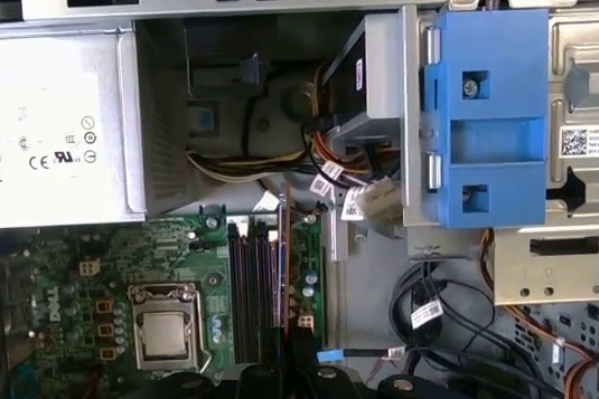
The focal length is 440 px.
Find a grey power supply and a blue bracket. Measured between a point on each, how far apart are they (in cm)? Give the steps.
Grey power supply: at (6, 131), depth ~ 18.0 cm
Blue bracket: at (486, 119), depth ~ 16.8 cm
Gap across the image ~ 19.0 cm
Depth gap = 18.0 - 16.8 = 1.2 cm
Straight-line distance = sqrt(gap across the image**2 + depth gap**2) = sqrt(19.0**2 + 1.2**2) = 19.0 cm
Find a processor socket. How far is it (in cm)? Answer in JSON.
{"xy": [164, 336], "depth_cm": 33.0}
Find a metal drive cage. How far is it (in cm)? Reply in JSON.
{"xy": [520, 275], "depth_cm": 18.2}
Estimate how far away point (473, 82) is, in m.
0.169
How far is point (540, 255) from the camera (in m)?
0.181
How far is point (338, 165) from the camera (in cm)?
29.3
